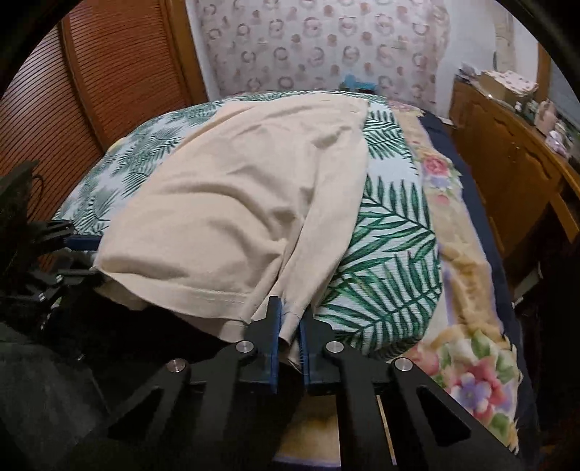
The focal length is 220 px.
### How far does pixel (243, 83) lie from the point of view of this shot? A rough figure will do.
179 cm

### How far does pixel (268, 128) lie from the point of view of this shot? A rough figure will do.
24 cm

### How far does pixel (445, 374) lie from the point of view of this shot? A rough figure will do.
28 cm

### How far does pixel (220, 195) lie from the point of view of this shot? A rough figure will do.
19 cm

